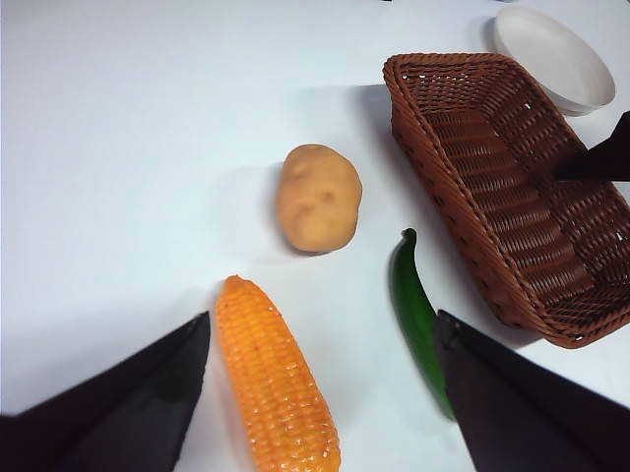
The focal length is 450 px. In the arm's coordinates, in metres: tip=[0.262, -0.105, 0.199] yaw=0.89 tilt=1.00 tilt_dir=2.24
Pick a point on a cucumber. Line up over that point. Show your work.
Cucumber: pixel (418, 319)
Going straight down, the gripper lands at: (242, 425)
Gap right in the image ≈ 0.126 m
Gap up in the image ≈ 0.083 m
Image right, in the arm's axes = (cos(yaw), sin(yaw)) = (cos(0.89), sin(0.89)) = (0.629, 0.777)
Image up, in the arm's axes = (-sin(yaw), cos(yaw)) = (-0.777, 0.629)
Move = gap right × image right + gap up × image up = 0.126 × (0.629, 0.777) + 0.083 × (-0.777, 0.629) = (0.015, 0.150) m
Goal = tip + move = (0.262, -0.105) + (0.015, 0.150) = (0.277, 0.045) m
Distance to move = √(0.015² + 0.150²) = 0.151 m
Already lined up (within 0.02 m)? 0.151 ≥ 0.02, so no
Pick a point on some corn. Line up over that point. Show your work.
Corn: pixel (277, 378)
Going straight down, the gripper lands at: (242, 425)
Gap right in the image ≈ 0.014 m
Gap up in the image ≈ 0.021 m
Image right, in the arm's axes = (cos(yaw), sin(yaw)) = (cos(0.89), sin(0.89)) = (0.629, 0.777)
Image up, in the arm's axes = (-sin(yaw), cos(yaw)) = (-0.777, 0.629)
Move = gap right × image right + gap up × image up = 0.014 × (0.629, 0.777) + 0.021 × (-0.777, 0.629) = (-0.008, 0.024) m
Goal = tip + move = (0.262, -0.105) + (-0.008, 0.024) = (0.254, -0.081) m
Distance to move = √((-0.008)² + 0.024²) = 0.025 m
Already lined up (within 0.02 m)? 0.025 ≥ 0.02, so no
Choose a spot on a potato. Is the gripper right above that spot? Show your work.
Potato: pixel (317, 197)
Going straight down, the gripper lands at: (242, 425)
Gap right in the image ≈ 0.033 m
Gap up in the image ≈ 0.143 m
Image right, in the arm's axes = (cos(yaw), sin(yaw)) = (cos(0.89), sin(0.89)) = (0.629, 0.777)
Image up, in the arm's axes = (-sin(yaw), cos(yaw)) = (-0.777, 0.629)
Move = gap right × image right + gap up × image up = 0.033 × (0.629, 0.777) + 0.143 × (-0.777, 0.629) = (-0.090, 0.116) m
Goal = tip + move = (0.262, -0.105) + (-0.090, 0.116) = (0.172, 0.011) m
Distance to move = √((-0.090)² + 0.116²) = 0.147 m
Lined up (within 0.02 m)? 0.147 ≥ 0.02, so no
